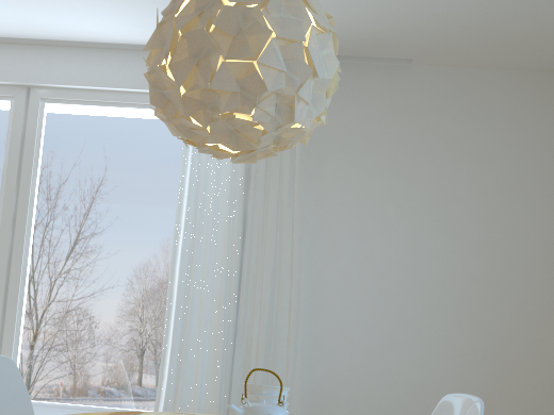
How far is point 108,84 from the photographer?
5.43m

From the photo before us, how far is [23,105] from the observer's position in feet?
17.9

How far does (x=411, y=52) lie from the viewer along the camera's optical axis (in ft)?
17.3

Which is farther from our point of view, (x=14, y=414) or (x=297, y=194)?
(x=297, y=194)

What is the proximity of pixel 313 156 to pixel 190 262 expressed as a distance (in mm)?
920

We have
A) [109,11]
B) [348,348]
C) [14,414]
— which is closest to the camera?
[14,414]

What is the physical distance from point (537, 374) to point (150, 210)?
7.54 ft

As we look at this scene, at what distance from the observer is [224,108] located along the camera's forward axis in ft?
9.23

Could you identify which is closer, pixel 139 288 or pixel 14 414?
pixel 14 414

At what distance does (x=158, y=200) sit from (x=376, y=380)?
1582 mm

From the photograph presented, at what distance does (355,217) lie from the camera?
5.33 meters

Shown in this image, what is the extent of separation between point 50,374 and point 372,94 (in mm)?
2423

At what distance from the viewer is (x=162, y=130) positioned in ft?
18.0

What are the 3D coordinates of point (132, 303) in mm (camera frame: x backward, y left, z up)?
(-5315, 821, -549)

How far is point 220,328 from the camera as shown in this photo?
200 inches

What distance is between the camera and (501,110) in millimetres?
5449

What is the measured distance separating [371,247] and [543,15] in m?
1.51

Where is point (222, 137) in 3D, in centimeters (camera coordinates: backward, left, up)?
(-292, 17, 22)

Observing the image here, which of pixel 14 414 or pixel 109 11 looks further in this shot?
pixel 109 11

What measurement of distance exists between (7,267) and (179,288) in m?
1.03

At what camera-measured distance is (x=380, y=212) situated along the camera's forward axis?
17.5ft

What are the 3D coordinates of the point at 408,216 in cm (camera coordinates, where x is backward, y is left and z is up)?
(-534, -72, -5)

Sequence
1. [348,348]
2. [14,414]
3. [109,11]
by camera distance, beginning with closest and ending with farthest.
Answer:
[14,414] → [109,11] → [348,348]
